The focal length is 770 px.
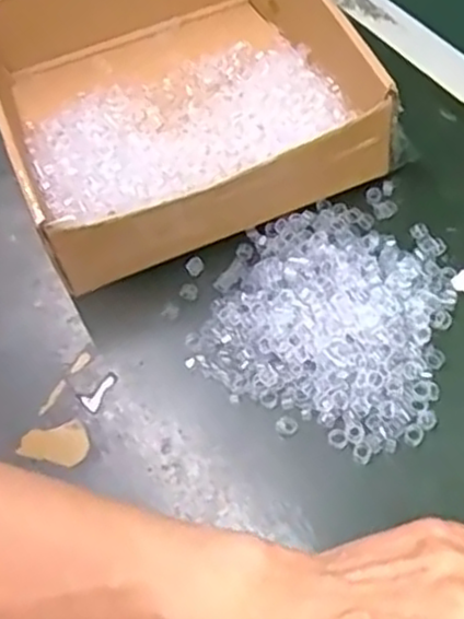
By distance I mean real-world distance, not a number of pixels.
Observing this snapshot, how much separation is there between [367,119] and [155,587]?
0.247 m

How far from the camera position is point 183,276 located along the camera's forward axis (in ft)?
1.420

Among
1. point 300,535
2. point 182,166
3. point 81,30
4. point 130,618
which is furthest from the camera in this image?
point 81,30

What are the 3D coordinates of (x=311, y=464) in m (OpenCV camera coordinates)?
(0.038, 0.072, 0.379)

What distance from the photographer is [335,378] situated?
1.265 feet

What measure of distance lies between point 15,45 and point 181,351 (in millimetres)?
251

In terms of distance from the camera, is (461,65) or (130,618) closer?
(130,618)

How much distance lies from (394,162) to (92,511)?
0.254 metres

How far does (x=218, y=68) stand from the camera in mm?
500

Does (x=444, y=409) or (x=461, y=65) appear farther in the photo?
(x=461, y=65)

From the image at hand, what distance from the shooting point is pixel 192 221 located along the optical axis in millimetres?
408

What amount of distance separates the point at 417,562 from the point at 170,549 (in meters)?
0.097

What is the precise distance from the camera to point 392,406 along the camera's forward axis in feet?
1.257

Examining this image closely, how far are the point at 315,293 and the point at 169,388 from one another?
89mm

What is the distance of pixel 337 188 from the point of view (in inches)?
17.40

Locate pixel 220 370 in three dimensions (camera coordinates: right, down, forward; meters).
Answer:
(-0.006, 0.030, 0.402)

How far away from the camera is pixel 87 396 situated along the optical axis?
1.337 ft

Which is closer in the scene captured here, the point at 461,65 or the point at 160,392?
the point at 160,392

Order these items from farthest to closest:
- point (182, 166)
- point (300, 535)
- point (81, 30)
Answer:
point (81, 30), point (182, 166), point (300, 535)

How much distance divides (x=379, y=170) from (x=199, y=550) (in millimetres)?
234

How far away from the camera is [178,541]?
33.0 cm

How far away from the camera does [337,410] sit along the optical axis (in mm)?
384

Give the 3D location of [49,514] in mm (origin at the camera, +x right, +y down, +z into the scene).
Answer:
(-74, 83, 329)
